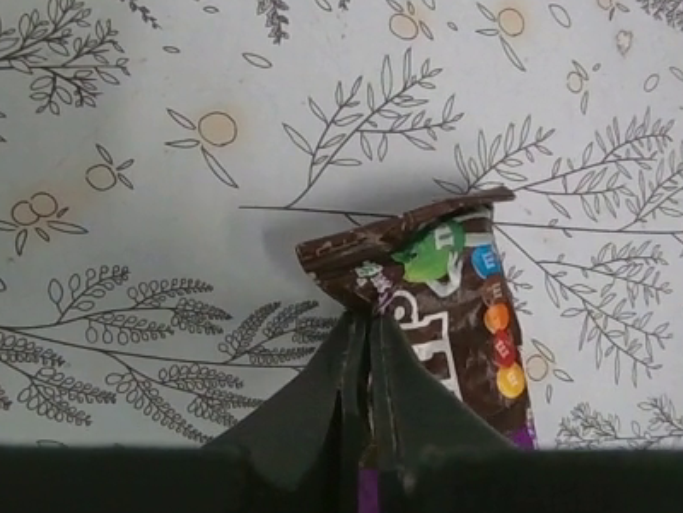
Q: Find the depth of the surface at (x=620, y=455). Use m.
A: Approximately 0.034 m.
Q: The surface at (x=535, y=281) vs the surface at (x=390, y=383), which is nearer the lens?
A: Pretty sure it's the surface at (x=390, y=383).
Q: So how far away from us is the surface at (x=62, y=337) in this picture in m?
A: Looks like 0.142 m.
